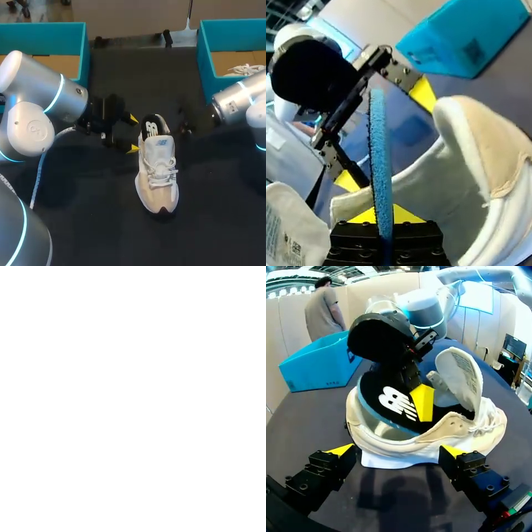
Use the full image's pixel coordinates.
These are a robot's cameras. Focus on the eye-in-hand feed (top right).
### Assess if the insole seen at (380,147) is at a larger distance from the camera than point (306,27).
No.

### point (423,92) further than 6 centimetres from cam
Yes.

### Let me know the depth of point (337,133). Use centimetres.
Roughly 18.3 centimetres.

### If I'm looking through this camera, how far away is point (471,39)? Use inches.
Roughly 10.4 inches.

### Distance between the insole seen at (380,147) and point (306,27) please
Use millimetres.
Roughly 284 millimetres.

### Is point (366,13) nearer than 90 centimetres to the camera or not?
No.

